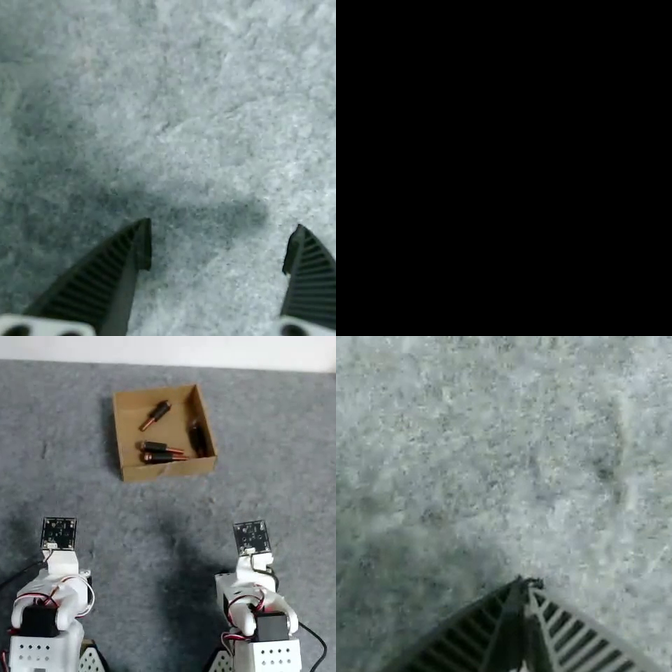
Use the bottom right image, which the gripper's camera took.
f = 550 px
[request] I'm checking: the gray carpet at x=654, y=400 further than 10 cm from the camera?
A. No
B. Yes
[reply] B. Yes
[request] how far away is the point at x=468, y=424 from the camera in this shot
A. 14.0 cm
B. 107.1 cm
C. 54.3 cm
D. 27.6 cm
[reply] A. 14.0 cm
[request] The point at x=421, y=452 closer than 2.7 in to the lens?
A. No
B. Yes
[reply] A. No
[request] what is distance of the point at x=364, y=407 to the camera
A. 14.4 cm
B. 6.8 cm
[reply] A. 14.4 cm
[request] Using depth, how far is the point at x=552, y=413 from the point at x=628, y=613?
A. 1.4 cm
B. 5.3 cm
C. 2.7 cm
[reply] B. 5.3 cm
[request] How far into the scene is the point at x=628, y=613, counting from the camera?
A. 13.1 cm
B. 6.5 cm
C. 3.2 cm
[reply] A. 13.1 cm
